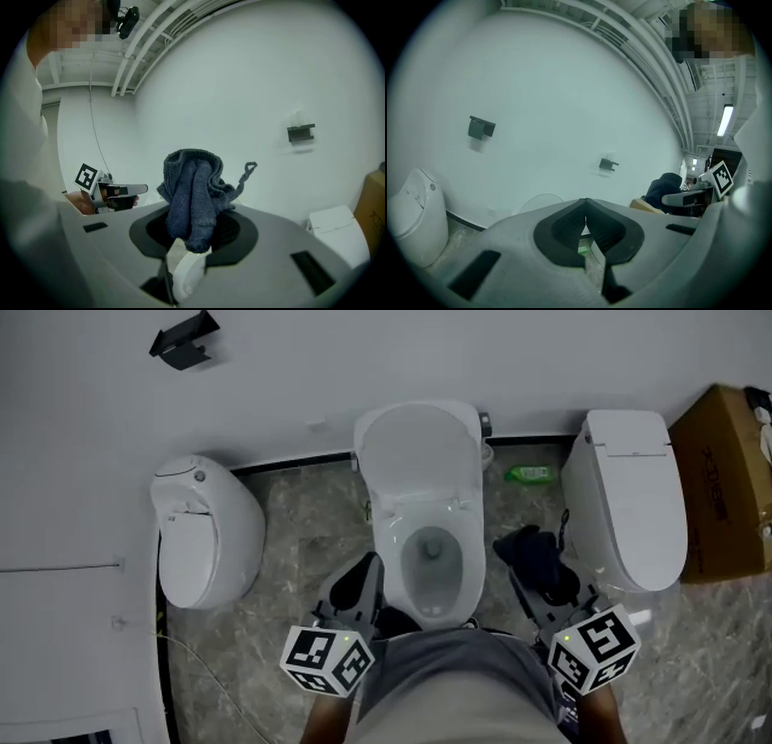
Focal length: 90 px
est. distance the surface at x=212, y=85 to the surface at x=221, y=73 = 13.4 centimetres
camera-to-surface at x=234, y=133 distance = 67.8 centimetres
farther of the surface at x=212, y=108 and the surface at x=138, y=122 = the surface at x=138, y=122
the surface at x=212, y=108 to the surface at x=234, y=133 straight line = 29.6 centimetres
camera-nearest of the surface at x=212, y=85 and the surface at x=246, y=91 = the surface at x=246, y=91
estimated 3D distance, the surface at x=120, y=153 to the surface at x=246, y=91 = 201.9 centimetres
